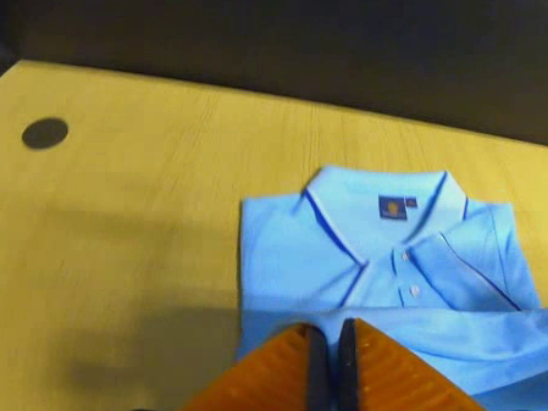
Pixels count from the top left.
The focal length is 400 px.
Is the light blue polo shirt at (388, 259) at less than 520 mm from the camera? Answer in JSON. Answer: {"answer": true}
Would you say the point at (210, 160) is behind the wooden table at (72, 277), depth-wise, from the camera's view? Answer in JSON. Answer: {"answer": true}
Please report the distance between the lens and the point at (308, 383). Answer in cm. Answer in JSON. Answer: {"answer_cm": 10.3}
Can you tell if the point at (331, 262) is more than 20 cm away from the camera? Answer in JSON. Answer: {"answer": true}
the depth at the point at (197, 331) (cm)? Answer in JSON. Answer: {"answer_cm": 27.3}
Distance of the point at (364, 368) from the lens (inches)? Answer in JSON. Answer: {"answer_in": 4.3}
